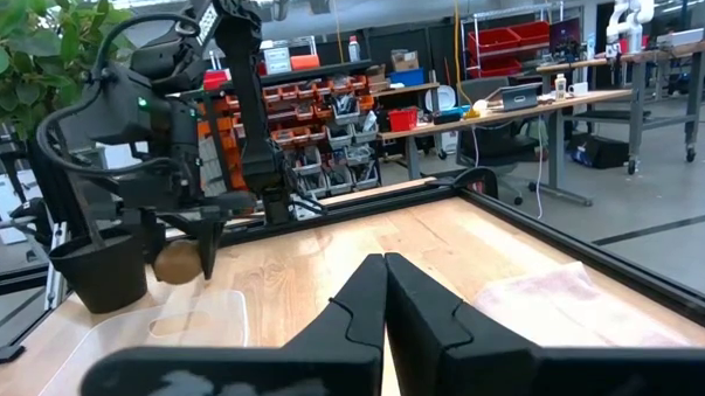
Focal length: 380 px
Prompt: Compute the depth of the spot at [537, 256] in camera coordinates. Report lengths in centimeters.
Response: 49.0

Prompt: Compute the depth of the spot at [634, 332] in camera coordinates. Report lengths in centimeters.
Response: 31.9

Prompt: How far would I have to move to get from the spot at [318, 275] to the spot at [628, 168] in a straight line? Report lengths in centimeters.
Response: 356.7

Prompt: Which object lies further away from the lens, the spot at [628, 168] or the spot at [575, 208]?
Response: spot at [628, 168]

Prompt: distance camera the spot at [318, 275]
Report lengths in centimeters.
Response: 53.7

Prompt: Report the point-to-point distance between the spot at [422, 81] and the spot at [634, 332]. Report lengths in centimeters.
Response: 399.6

